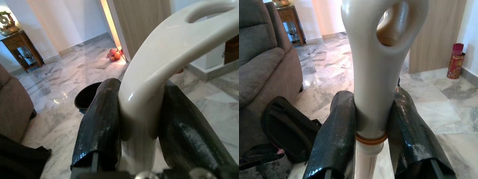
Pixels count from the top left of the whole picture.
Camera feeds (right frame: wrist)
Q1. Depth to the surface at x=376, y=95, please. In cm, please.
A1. 7.0 cm

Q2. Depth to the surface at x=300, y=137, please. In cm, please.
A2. 91.5 cm

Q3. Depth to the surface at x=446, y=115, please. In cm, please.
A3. 107.2 cm

